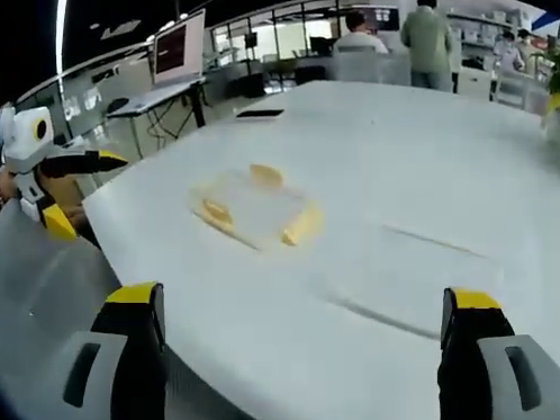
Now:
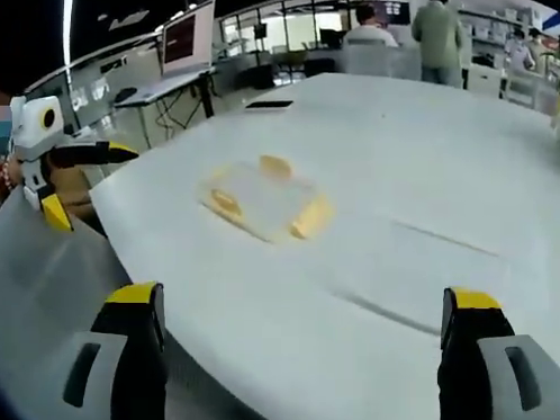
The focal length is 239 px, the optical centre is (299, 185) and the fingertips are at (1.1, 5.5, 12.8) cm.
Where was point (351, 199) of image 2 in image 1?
[342, 206]
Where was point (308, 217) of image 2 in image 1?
[299, 224]
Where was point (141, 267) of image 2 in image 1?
[134, 275]
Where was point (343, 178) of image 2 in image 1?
[334, 185]
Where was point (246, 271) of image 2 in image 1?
[239, 279]
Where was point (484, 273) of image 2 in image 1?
[475, 274]
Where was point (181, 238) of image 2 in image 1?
[174, 247]
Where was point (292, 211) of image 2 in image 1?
[283, 219]
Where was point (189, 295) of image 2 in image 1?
[184, 303]
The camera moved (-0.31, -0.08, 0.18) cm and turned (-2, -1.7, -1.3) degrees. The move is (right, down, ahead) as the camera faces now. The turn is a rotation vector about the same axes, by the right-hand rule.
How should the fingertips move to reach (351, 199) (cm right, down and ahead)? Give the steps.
Match in image 1: (342, 206)
Lens distortion: small
With the camera's turn undone = (342, 206) rotated by (2, 1.7, 1.3) degrees = (349, 199)
Shift in x = 349 − 351 = -2 px, too small to triangulate
Depth ≈ 30.1 cm
Right of the camera ≈ 6.7 cm
Down from the camera ≈ 1.9 cm
From the fingertips = (right, down, depth) − fingertips = (6.7, 1.9, 30.1) − (1.1, 5.5, 12.8) = (5.6, -3.6, 17.3) cm
Would the fingertips close on that exact spot? no
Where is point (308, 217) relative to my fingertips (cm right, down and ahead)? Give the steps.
Match in image 1: (299, 224)
Lens distortion: small
With the camera's turn undone = (299, 224) rotated by (2, 1.7, 1.3) degrees = (305, 216)
Shift in x = 305 − 308 = -3 px, too small to triangulate
Depth ≈ 28.1 cm
Right of the camera = (x − centre x) × depth ÷ focal length = (308 − 299) × 28.1 ÷ 239 = 1.1 cm
Down from the camera = (y − centre y) × depth ÷ focal length = (217 − 185) × 28.1 ÷ 239 = 3.8 cm
From the fingertips = (right, down, depth) − fingertips = (1.1, 3.8, 28.1) − (1.1, 5.5, 12.8) = (0.0, -1.7, 15.3) cm
Would the fingertips close on that exact spot? no
